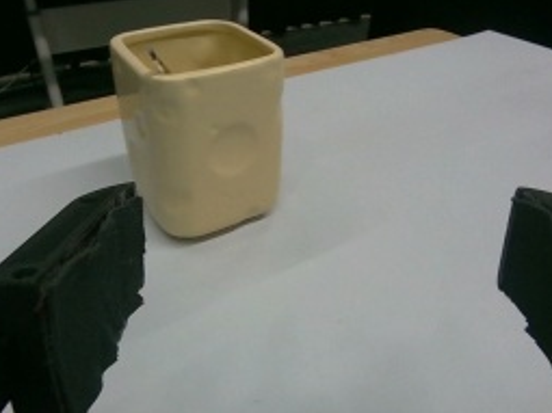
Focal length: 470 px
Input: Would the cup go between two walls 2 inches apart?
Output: no
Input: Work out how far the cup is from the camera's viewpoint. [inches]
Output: 9.7
